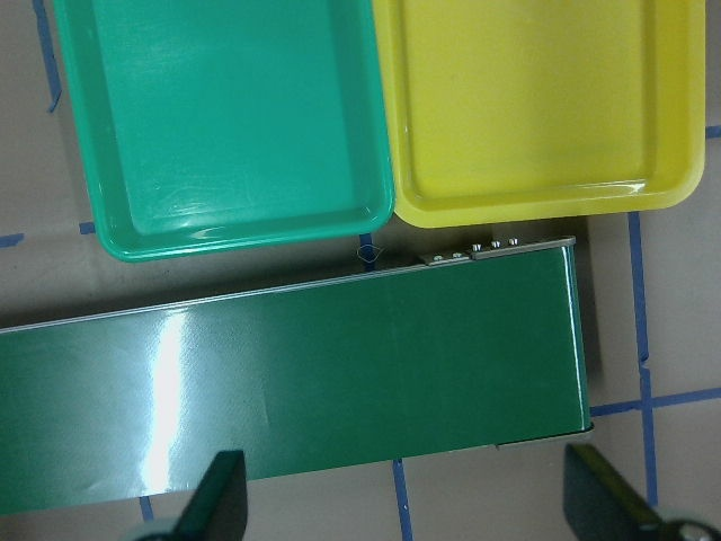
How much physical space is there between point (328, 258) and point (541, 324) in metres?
0.186

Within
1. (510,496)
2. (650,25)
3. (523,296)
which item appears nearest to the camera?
(523,296)

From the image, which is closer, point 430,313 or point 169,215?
point 430,313

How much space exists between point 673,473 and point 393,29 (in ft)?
1.573

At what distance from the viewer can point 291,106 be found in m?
0.443

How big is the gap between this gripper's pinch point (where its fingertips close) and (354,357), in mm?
247

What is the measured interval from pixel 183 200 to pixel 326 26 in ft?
0.623

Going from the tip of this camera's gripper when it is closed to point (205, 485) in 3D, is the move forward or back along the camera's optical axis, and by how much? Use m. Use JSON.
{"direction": "back", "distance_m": 0.036}

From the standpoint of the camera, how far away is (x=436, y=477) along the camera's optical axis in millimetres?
495

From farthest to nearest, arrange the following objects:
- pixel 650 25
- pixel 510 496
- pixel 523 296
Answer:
pixel 510 496, pixel 650 25, pixel 523 296

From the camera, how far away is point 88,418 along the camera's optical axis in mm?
410

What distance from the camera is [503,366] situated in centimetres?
40.8

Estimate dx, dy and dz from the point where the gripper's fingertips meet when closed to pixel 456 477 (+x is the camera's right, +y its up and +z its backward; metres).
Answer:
(0.077, -0.138, -0.336)

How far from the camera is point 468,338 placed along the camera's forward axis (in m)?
0.405

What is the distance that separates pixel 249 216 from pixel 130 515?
0.310m

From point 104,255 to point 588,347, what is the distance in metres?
0.443

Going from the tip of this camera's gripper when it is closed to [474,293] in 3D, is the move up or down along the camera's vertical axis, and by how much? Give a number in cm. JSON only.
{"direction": "up", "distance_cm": 4.0}

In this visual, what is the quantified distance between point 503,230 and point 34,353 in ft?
1.288

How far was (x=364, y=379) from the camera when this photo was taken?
1.340 feet

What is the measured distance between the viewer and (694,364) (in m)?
0.482

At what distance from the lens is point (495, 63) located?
441 millimetres

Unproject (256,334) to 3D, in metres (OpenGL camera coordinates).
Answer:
(-0.082, -0.049, -0.403)

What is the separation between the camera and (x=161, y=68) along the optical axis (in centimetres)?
43.9

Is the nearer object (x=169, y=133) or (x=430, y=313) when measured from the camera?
(x=430, y=313)

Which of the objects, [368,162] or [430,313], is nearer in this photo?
[430,313]

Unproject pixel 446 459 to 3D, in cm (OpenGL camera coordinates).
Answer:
(7.9, -17.7, -49.3)

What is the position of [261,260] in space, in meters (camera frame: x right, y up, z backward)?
(-0.090, 0.009, -0.466)
